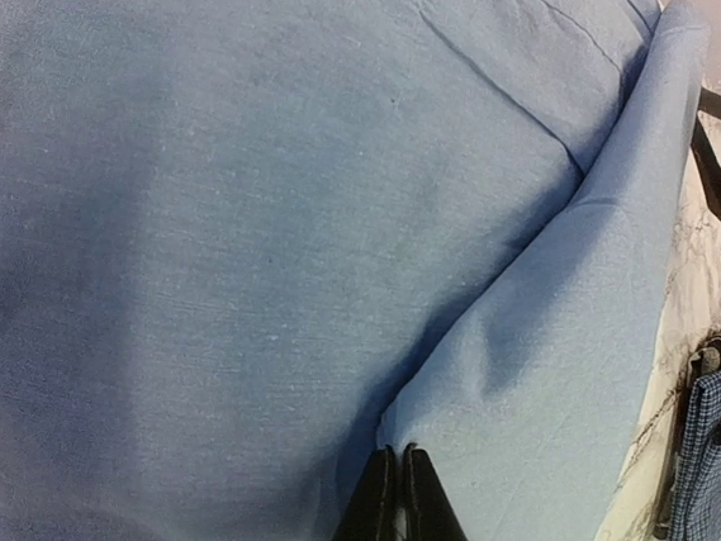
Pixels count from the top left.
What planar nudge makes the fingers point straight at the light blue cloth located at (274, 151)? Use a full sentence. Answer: Centering the claw on the light blue cloth located at (274, 151) means moving it 2.8 cm to the left and 6.8 cm up.
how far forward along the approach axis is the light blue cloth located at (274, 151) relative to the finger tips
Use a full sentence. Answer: Counting only the direction the gripper points, the light blue cloth located at (274, 151) is ahead of the jaw tips by 2.9 cm.
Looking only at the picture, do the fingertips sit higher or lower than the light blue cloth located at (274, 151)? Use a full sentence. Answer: The fingertips are lower in the picture.
